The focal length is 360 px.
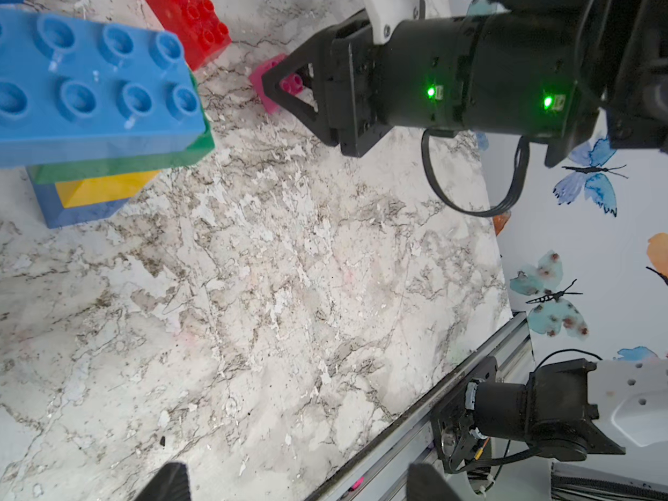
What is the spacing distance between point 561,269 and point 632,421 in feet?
1.364

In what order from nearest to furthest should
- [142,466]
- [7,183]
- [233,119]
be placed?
[7,183] → [142,466] → [233,119]

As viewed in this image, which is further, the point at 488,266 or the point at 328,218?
the point at 488,266

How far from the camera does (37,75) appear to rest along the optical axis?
0.088 meters

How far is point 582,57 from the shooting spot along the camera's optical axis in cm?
17.0

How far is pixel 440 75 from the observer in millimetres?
195

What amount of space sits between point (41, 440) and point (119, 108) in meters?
0.157

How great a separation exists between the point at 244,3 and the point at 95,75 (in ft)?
0.852

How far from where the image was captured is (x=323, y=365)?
1.008 feet

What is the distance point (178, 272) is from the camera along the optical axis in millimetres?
224

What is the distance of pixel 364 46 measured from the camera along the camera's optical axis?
8.24 inches

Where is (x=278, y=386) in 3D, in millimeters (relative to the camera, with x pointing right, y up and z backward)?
(-43, -98, -267)

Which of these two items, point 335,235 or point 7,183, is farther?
point 335,235

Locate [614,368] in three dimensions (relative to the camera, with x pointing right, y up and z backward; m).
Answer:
(0.256, -0.104, -0.360)

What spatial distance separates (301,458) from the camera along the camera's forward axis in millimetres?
271

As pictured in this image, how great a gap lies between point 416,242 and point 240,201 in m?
0.260

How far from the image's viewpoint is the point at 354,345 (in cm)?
34.2

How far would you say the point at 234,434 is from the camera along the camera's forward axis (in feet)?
0.762

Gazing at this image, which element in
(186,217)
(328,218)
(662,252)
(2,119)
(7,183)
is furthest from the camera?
(662,252)

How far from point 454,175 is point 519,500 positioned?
47.0 centimetres

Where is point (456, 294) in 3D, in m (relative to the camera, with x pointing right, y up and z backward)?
(0.168, -0.060, -0.524)

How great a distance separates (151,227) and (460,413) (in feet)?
1.316
